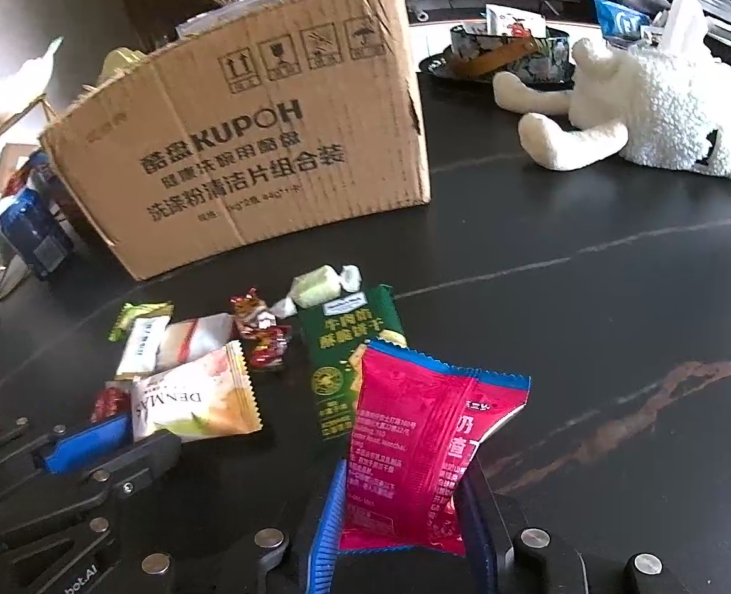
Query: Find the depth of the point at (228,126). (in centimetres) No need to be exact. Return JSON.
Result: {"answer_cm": 19}
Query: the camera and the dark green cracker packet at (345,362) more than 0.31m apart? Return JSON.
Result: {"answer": false}
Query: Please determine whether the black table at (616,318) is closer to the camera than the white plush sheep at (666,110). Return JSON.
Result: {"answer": true}
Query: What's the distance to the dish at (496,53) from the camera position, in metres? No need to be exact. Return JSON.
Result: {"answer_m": 0.35}
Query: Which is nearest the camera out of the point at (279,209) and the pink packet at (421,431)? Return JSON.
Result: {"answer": "pink packet at (421,431)"}
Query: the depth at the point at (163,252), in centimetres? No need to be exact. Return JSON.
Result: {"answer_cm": 26}
